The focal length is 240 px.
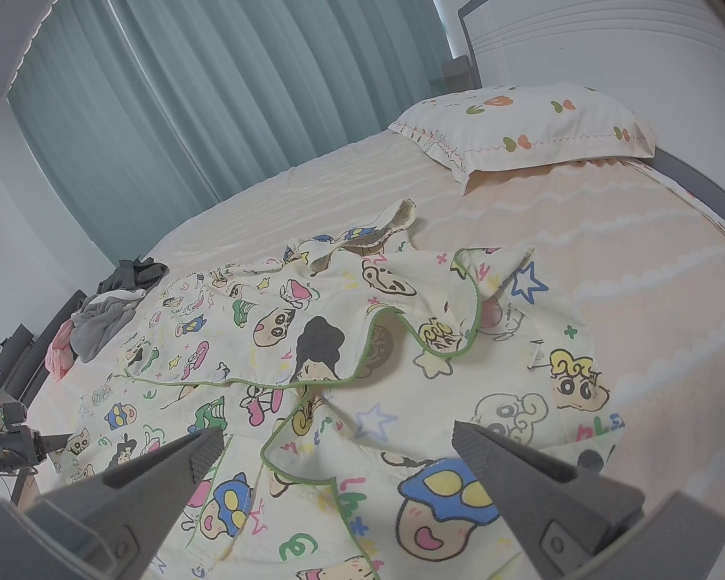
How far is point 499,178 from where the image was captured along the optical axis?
31.7cm

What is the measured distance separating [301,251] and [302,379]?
0.15m

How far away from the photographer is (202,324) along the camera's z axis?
27.5 cm

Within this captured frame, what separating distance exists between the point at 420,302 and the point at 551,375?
9.8 cm

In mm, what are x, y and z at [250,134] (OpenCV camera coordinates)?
(-634, -932, 1212)

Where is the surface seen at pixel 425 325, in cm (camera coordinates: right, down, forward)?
(3.9, 2.1, 14.7)

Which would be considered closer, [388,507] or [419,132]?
[388,507]

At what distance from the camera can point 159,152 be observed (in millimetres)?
1185

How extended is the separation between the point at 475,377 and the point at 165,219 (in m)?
2.20

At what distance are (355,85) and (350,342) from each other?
1.47 metres

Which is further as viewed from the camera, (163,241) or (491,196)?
(163,241)

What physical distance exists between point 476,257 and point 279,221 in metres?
0.43

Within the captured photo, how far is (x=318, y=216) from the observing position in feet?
1.39

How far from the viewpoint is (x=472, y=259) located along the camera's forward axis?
159 millimetres

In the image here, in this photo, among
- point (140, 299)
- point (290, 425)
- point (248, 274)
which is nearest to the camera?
point (290, 425)

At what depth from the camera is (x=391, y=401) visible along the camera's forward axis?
5.25 inches

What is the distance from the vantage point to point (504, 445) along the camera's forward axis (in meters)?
0.06

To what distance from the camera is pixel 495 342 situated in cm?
14.3

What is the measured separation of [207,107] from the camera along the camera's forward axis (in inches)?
42.05

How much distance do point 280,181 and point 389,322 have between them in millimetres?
947

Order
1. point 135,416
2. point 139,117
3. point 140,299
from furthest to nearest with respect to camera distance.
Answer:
point 139,117, point 140,299, point 135,416

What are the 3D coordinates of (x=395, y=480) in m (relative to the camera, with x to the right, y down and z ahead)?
(0.017, 0.080, 0.087)
